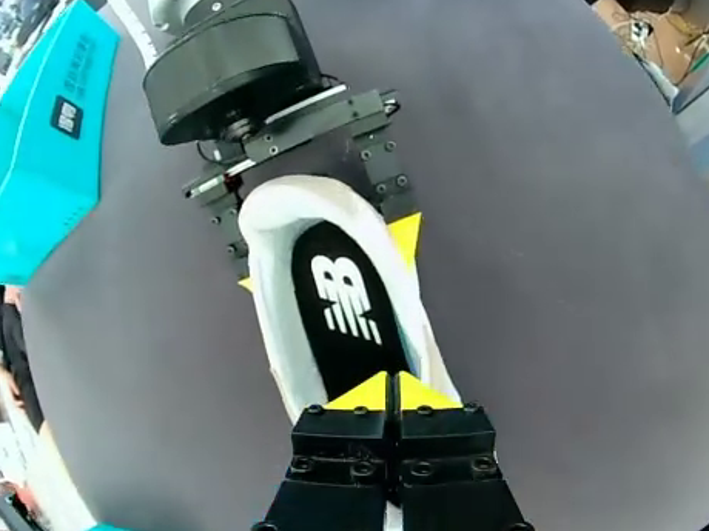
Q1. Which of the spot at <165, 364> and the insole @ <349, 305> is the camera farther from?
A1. the spot at <165, 364>

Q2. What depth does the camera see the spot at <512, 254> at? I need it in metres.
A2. 0.219 metres

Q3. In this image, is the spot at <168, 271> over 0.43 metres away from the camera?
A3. no

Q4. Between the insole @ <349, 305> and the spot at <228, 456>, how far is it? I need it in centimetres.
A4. 19.2 centimetres

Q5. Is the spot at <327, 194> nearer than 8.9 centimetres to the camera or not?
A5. no

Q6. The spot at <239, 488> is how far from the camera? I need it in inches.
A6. 9.3 inches

